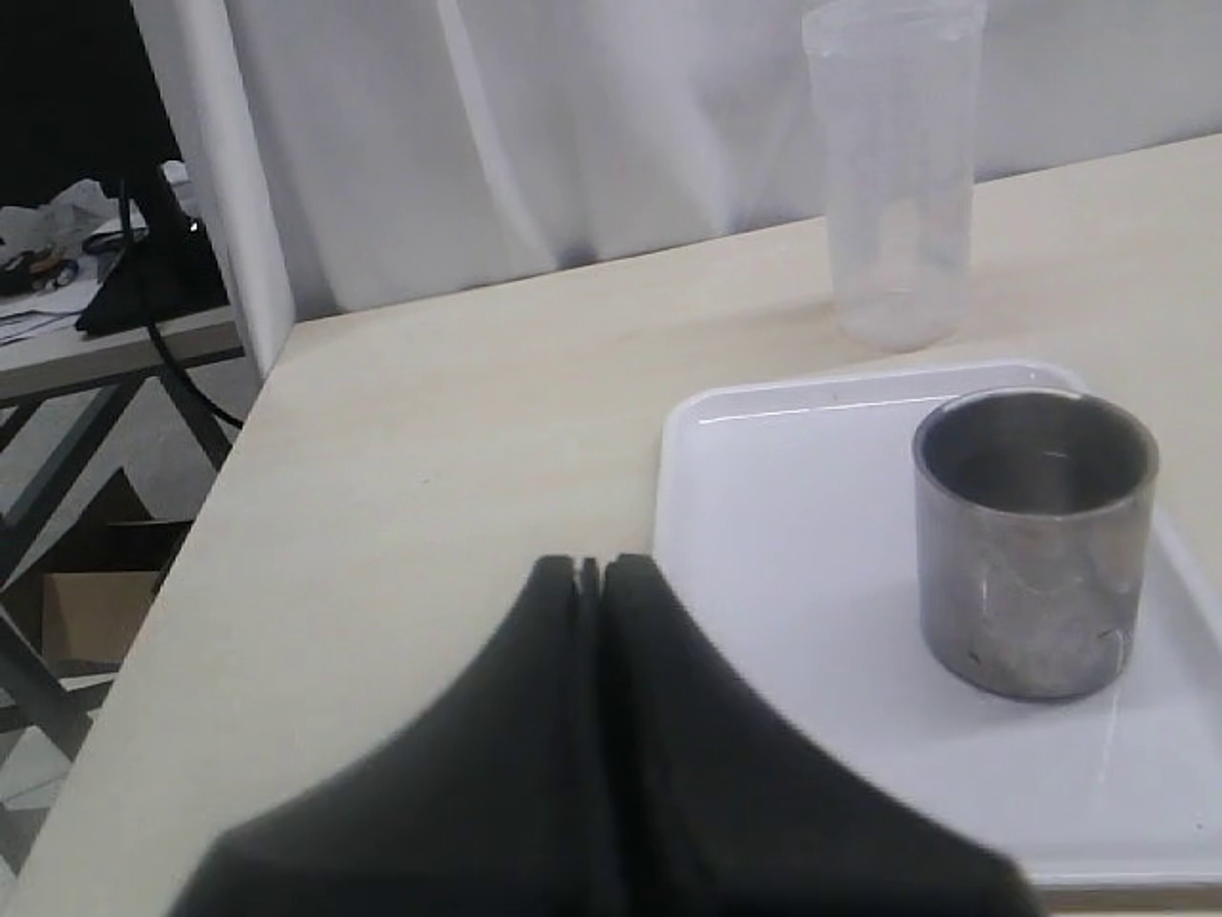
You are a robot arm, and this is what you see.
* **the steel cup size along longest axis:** 100 millimeters
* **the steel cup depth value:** 275 millimeters
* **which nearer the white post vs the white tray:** the white tray
